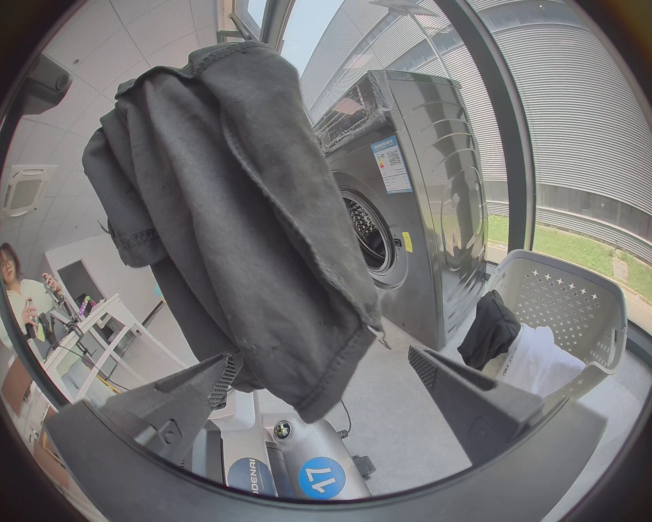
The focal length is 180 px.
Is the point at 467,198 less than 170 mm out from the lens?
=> no
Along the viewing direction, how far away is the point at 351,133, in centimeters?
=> 32.4 cm
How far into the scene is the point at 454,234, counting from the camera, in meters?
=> 0.400 m
